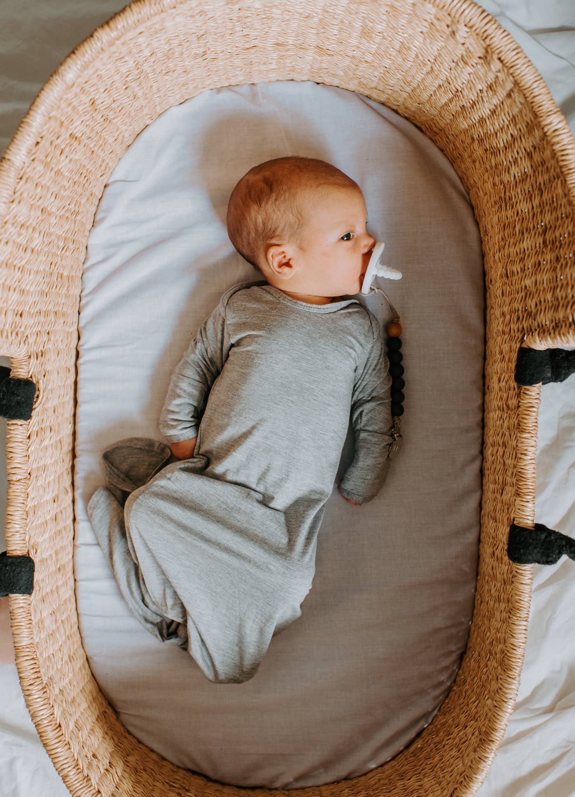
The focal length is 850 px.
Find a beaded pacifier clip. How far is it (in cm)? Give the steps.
Location: (391, 341)
Edges: (378, 241), (394, 456)
Span in the image = √((394 − 378)² + (456 − 241)²) = 216 px
Real span ≈ 18.5 cm
Distance from the camera = focal length × real span / span in the image = 850 × 18.5 / 216 = 72.8 cm
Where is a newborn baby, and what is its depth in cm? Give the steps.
Location: (259, 427)
Edges: (191, 654), (335, 168)
Span in the image = √((335 − 191)² + (654 − 168)²) = 507 px
Real span ≈ 41.0 cm
Distance from the camera = focal length × real span / span in the image = 850 × 41.0 / 507 = 68.7 cm
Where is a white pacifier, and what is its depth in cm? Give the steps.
Location: (377, 270)
Edges: (367, 296), (384, 244)
Span in the image = √((384 − 367)² + (296 − 244)²) = 55 px
Real span ≈ 4.4 cm
Distance from the camera = focal length × real span / span in the image = 850 × 4.4 / 55 = 68.0 cm
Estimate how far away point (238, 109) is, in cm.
75.4
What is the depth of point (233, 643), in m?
0.67
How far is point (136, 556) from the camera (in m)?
0.68
